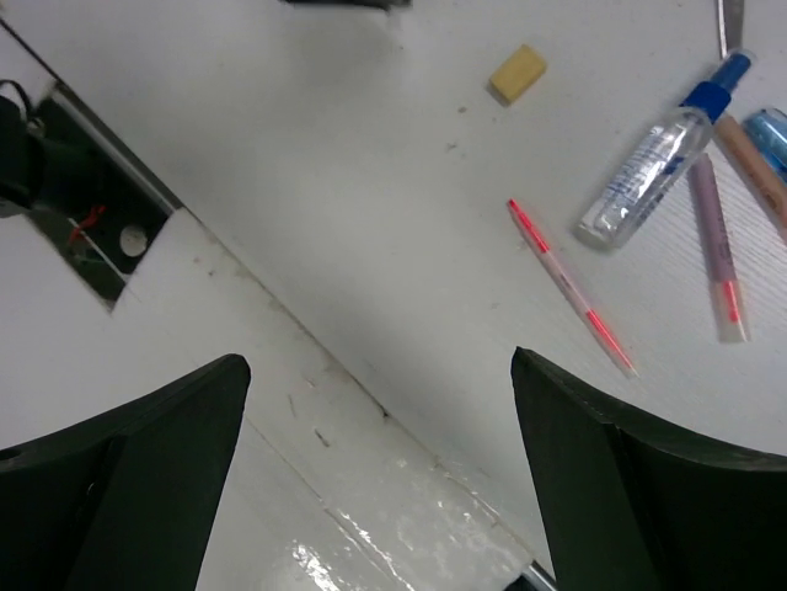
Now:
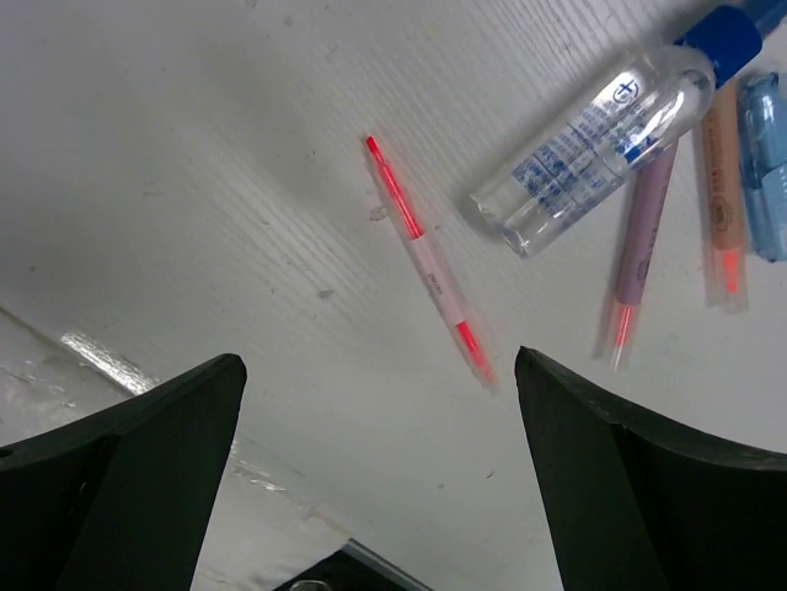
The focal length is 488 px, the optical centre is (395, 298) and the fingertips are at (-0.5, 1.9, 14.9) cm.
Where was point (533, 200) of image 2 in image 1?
[610, 207]
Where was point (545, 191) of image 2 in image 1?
[616, 201]
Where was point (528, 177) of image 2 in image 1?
[606, 197]
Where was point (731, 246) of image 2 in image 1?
out of view
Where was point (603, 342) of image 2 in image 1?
[721, 323]
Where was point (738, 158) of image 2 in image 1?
[765, 161]
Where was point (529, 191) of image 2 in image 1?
[607, 203]
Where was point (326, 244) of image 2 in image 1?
[492, 271]
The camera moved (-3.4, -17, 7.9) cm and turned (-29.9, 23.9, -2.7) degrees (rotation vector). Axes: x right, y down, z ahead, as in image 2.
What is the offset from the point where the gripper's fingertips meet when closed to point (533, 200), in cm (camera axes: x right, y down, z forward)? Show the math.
Match in image 1: (610, 207)
Lens distortion: small
With the camera's turn undone = (610, 207) rotated by (29.9, -23.9, 2.7) degrees = (426, -84)
Parallax in y = -84 - 200 = -284 px
Pixels from centre = -84 - 298 = -382 px
Depth = (focal length × move down - pixels from centre × move ahead) / parallax = (488 × (-17) - (-382) × 7.9) / (-284) = (-8296 - (-3017.8)) / (-284) = -5278.2 / (-284) = 18.6 cm
Right of the camera = (x - centre x) × depth / focal length = (533 - 395) × 18.6 / 488 = 5.3 cm
Down from the camera = (y - centre y) × depth / focal length = (200 - 298) × 18.6 / 488 = -3.7 cm
Offset = (right, down, depth) - fingertips = (5.3, -3.7, 18.6) - (-0.5, 1.9, 14.9) = (5.8, -5.6, 3.7) cm
Is that point where the fingertips would close? no
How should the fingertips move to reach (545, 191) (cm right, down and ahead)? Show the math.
Match in image 1: (616, 201)
Lens distortion: small
With the camera's turn undone = (616, 201) rotated by (29.9, -23.9, 2.7) degrees = (434, -90)
Parallax in y = -90 - 191 = -281 px
Pixels from centre = -90 - 298 = -388 px
Depth = (focal length × move down - pixels from centre × move ahead) / parallax = (488 × (-17) - (-388) × 7.9) / (-281) = (-8296 - (-3065.2)) / (-281) = -5230.8 / (-281) = 18.6 cm
Right of the camera = (x - centre x) × depth / focal length = (545 - 395) × 18.6 / 488 = 5.7 cm
Down from the camera = (y - centre y) × depth / focal length = (191 - 298) × 18.6 / 488 = -4.1 cm
Offset = (right, down, depth) - fingertips = (5.7, -4.1, 18.6) - (-0.5, 1.9, 14.9) = (6.2, -6.0, 3.7) cm
Is that point where the fingertips would close? no
